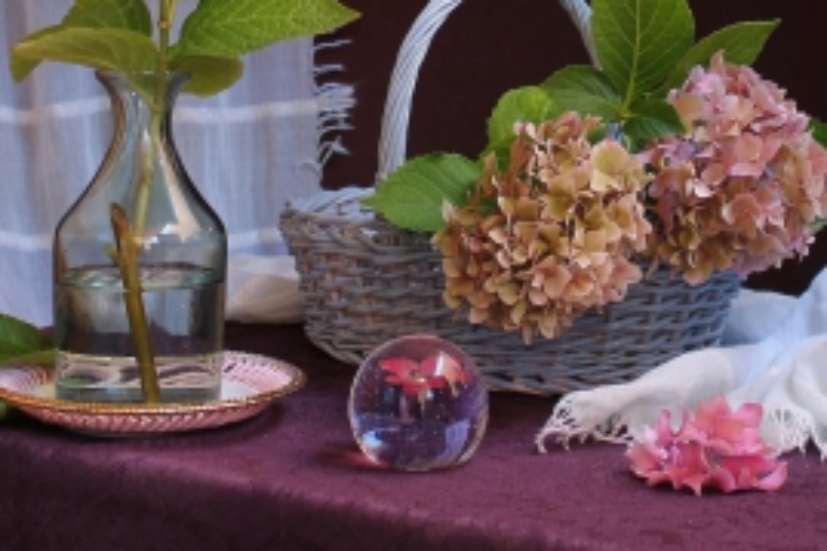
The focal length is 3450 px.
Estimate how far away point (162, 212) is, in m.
1.96
